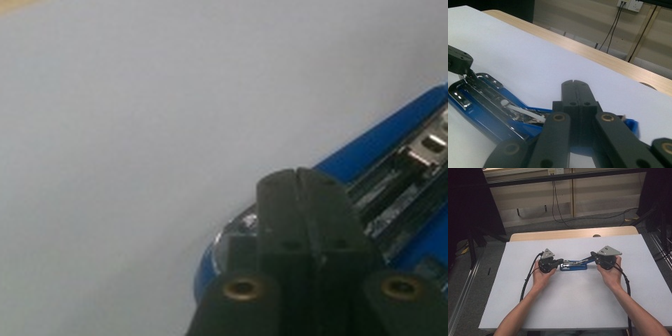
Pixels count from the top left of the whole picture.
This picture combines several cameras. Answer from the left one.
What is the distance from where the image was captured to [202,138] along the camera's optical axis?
17.9 centimetres

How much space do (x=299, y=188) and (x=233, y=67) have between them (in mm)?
119

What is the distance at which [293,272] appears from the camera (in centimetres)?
8.0

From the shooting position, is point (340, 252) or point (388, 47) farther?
point (388, 47)

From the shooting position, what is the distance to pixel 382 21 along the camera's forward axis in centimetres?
24.1

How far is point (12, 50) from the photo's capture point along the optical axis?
0.217m

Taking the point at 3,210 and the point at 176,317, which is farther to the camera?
the point at 3,210

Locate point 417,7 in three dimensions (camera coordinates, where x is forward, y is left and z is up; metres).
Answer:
(0.251, -0.102, 0.084)

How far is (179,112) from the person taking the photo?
190mm

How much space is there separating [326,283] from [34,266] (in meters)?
0.096

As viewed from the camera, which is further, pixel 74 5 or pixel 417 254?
pixel 74 5

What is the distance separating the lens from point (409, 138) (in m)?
0.139

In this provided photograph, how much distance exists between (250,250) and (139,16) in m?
0.174

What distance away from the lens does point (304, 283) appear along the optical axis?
3.12 inches

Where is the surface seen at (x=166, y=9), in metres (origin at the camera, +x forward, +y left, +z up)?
(0.244, 0.028, 0.078)

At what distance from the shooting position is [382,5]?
25.3 cm

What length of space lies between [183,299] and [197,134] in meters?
0.068
